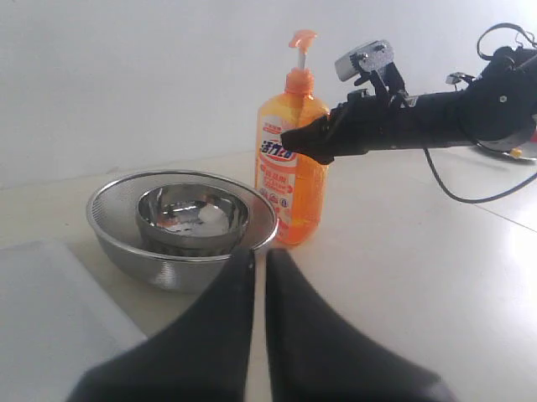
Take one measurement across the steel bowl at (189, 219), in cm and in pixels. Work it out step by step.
Real size ≈ 13.2 cm
Edge pixels: (137, 219), (247, 219)
Size in pixels = 247 - 137 = 110 px
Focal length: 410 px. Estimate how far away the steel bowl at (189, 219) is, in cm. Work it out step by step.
Depth = focal length * real size / size in pixels = 410 * 13.2 / 110 = 49.2 cm
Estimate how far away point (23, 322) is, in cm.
39.6
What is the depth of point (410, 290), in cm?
53.7
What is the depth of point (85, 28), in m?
0.59
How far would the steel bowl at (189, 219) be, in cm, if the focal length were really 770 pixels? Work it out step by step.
Depth = focal length * real size / size in pixels = 770 * 13.2 / 110 = 92.4 cm
